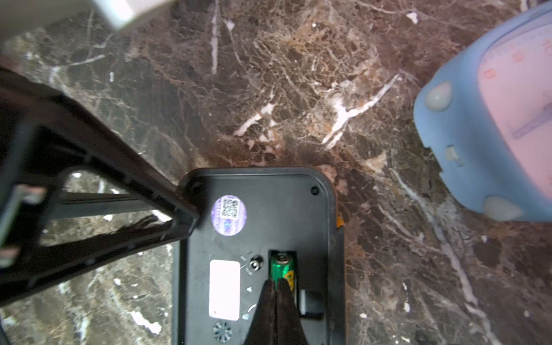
> If a person looks straight into the lens, is the green battery at x=282, y=261 on their right side relative to the blue alarm clock?
yes
> If you covered the left half of this photo with your hand, would most of the blue alarm clock still be visible?
yes
> A curtain is raised over the photo from its bottom edge. Which of the green battery at x=282, y=261 or the blue alarm clock gets covered first?
the green battery
> Sweeping upward from the bottom border of the picture, would the green battery at x=282, y=261 be reached before the blue alarm clock?
yes
